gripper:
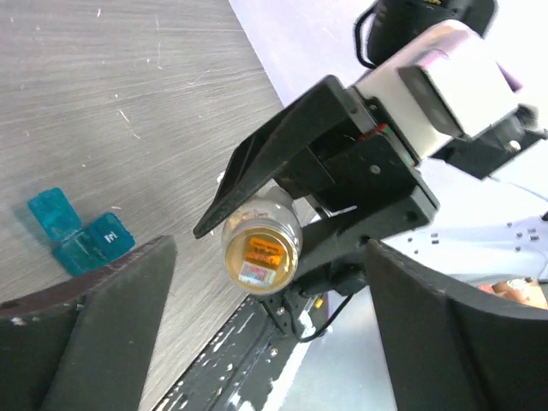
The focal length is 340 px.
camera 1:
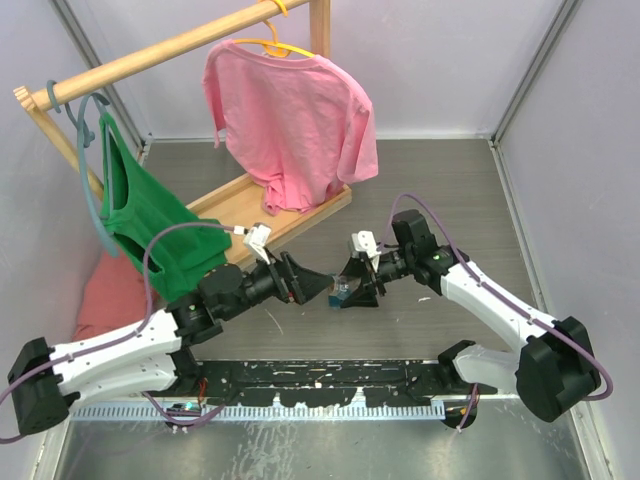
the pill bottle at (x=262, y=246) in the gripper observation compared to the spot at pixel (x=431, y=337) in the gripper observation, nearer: the spot at pixel (x=431, y=337) in the gripper observation
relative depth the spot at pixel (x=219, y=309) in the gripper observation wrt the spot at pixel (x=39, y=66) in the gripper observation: 7 centimeters
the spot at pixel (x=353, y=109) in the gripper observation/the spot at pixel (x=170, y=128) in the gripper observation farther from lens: the spot at pixel (x=170, y=128) in the gripper observation
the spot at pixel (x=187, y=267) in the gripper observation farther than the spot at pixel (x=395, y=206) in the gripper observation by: 19 centimeters
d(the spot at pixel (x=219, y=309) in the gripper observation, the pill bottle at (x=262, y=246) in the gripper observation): 25 centimeters
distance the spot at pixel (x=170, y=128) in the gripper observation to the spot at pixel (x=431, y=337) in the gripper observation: 41 centimeters
